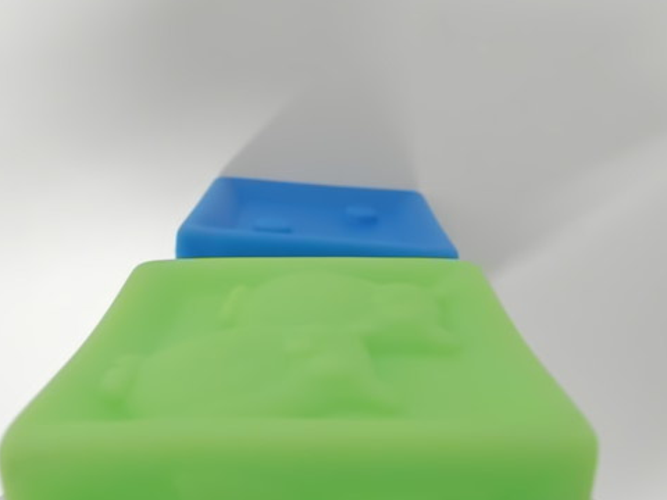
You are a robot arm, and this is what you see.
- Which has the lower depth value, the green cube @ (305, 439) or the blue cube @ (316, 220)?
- the green cube
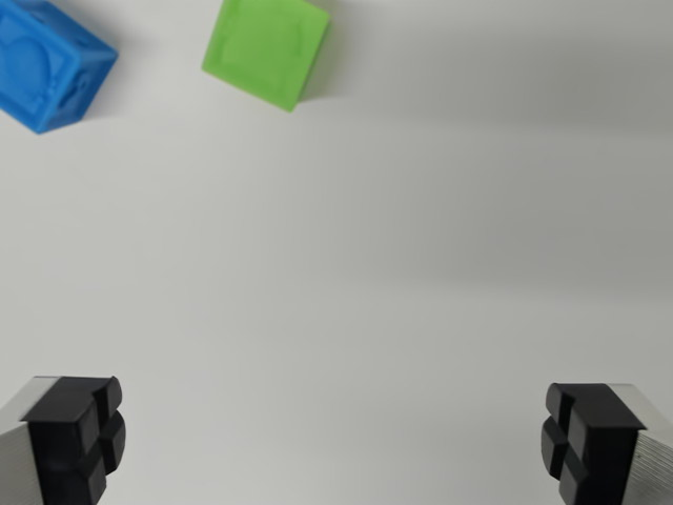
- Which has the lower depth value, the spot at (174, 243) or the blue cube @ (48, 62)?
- the blue cube @ (48, 62)
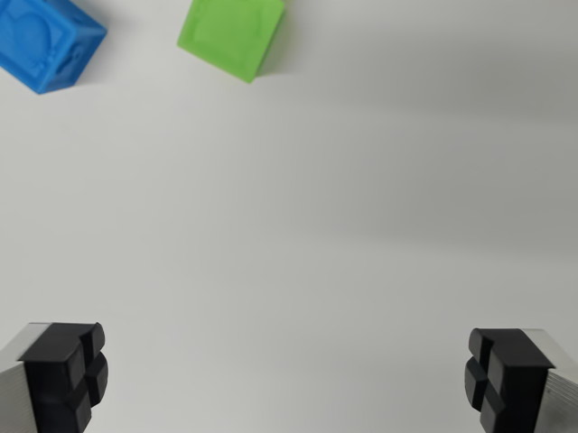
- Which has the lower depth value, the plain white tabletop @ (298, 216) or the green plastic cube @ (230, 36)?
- the green plastic cube
